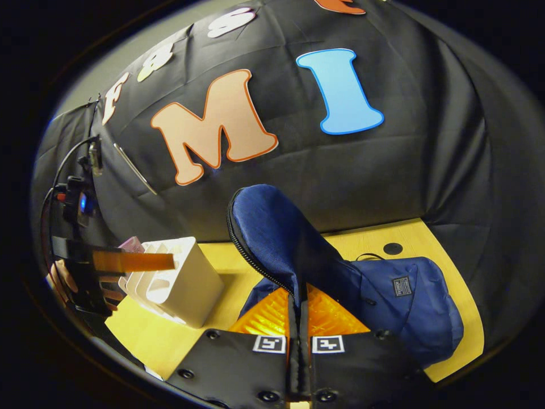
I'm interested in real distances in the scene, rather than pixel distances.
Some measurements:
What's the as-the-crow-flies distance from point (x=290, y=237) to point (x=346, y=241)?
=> Estimated: 40.4 cm.
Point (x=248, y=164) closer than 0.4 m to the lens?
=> nope
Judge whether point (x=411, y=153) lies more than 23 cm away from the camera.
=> yep
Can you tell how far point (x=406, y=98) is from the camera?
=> About 27.2 cm.
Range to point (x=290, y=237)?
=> It's about 15.0 cm away.
